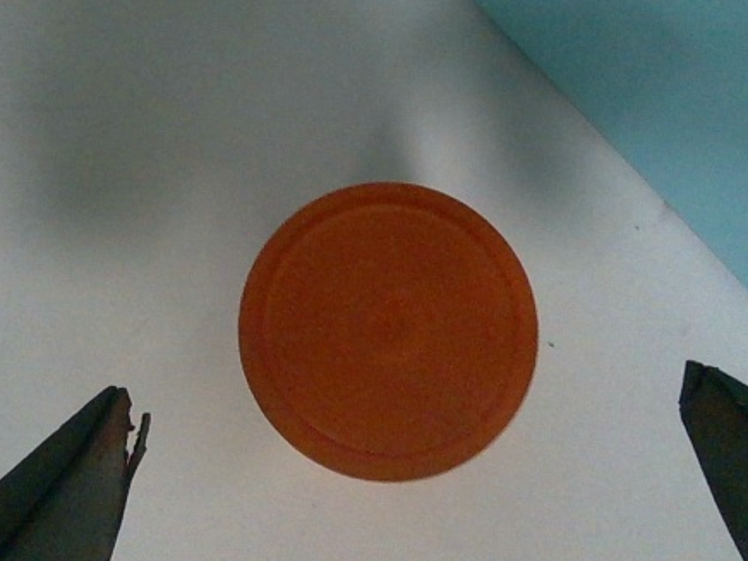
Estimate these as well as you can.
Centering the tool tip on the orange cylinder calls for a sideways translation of 0.2 centimeters right.
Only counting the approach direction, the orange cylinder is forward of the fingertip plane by 0.7 centimeters.
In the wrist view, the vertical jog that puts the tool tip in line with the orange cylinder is 0.6 centimeters up.
